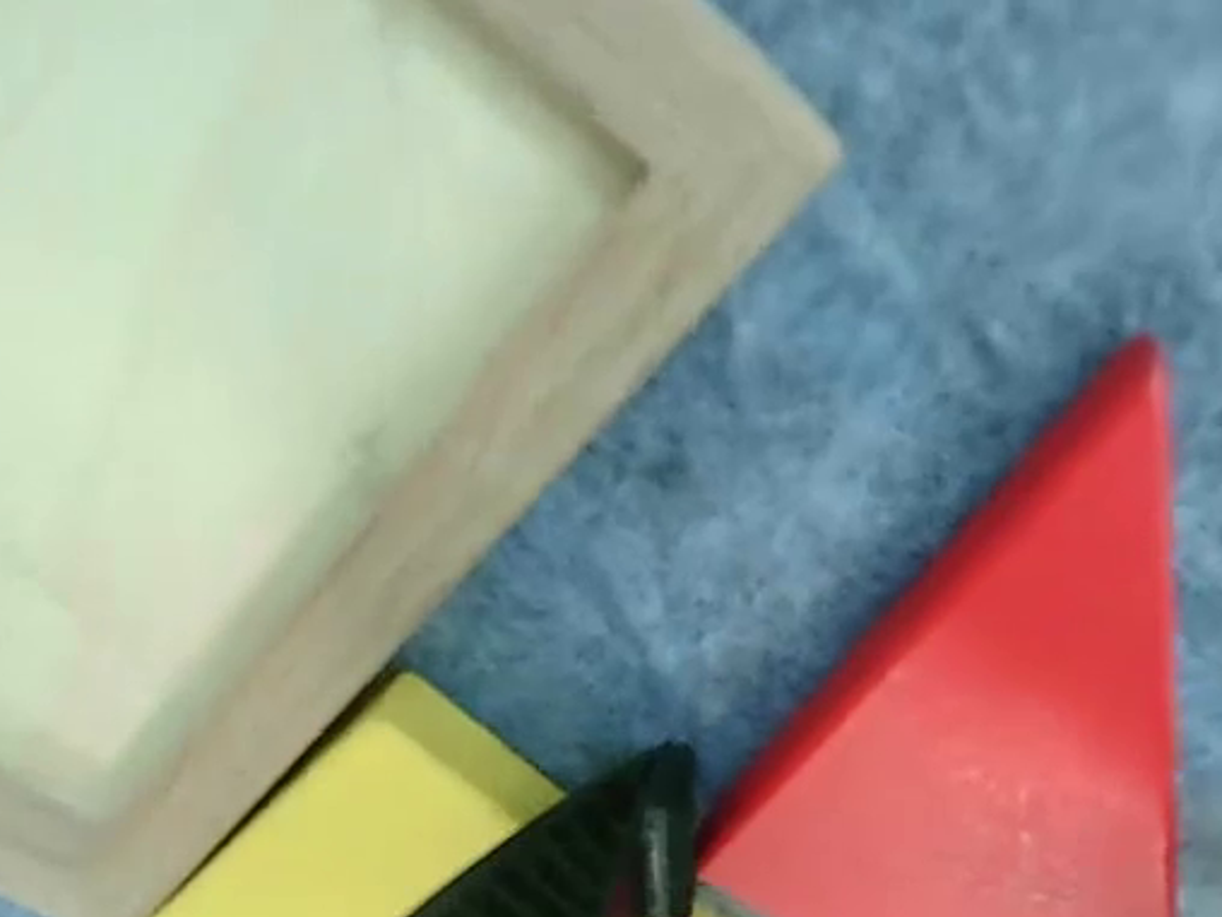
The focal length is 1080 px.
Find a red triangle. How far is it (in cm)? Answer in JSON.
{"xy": [1047, 651], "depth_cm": 9.7}
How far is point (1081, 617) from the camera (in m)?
0.095
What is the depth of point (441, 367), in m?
0.092
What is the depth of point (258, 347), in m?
0.093
